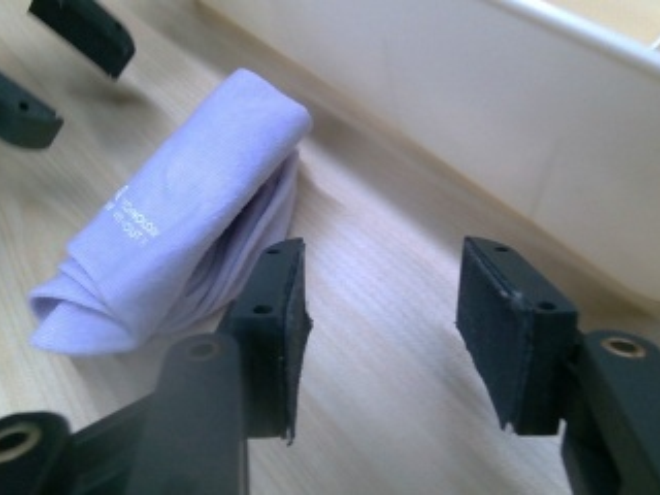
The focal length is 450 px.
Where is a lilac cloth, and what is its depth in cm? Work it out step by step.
Position in the image: (166, 250)
Edges: (72, 354), (304, 108)
Size in pixels = √((304 - 72)² + (354 - 108)²) = 338 px
True size ≈ 10.1 cm
Depth = focal length · true size / size in pixels = 450 · 10.1 / 338 = 13.4 cm
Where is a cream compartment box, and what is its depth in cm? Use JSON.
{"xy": [568, 97], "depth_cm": 9.3}
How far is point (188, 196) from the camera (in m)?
0.14
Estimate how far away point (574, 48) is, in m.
0.08
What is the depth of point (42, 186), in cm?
19.3
